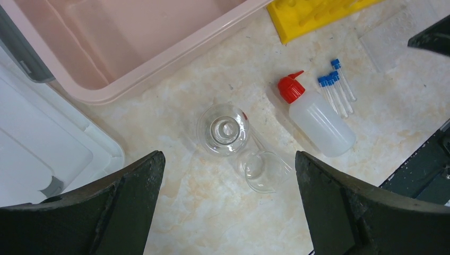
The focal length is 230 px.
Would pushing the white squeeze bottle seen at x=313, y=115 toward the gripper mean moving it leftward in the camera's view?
Yes.

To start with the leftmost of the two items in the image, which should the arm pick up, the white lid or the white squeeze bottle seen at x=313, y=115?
The white lid.

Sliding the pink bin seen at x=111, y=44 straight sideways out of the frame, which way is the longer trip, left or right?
Right.

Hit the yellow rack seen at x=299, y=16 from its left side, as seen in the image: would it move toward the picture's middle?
No.

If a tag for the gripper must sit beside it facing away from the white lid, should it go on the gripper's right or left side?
Right.

